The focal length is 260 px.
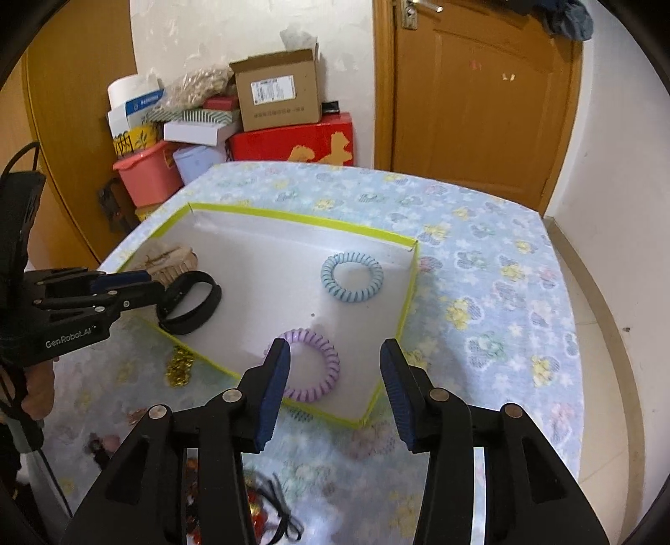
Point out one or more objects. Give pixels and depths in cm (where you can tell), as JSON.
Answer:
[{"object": "blue coil hair tie", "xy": [352, 278]}, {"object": "gold trinket", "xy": [180, 369], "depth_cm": 16.8}, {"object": "pink bin", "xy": [147, 172], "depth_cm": 63.2}, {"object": "black band", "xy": [191, 304]}, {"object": "purple coil hair tie", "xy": [312, 365]}]

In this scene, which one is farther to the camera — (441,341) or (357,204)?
(357,204)

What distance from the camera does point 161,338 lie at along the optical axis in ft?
0.617

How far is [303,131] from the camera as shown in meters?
0.687

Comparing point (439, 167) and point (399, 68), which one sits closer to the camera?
point (399, 68)

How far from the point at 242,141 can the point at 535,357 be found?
0.867m

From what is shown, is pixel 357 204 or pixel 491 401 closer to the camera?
pixel 491 401

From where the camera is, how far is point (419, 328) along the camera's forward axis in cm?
18.6

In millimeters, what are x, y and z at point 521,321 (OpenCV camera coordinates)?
(165, 35, 180)

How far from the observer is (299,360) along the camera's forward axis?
0.175 metres

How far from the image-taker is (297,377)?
166 mm

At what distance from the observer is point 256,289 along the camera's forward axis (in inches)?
8.59

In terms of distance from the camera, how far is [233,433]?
0.202 ft

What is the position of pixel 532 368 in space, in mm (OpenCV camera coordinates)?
(157, 69, 151)

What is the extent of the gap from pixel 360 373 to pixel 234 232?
0.209 meters

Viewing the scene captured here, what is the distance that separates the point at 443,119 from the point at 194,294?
94.4cm

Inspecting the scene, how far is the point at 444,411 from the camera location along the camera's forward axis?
0.066 m

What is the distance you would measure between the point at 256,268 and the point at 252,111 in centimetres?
67.2
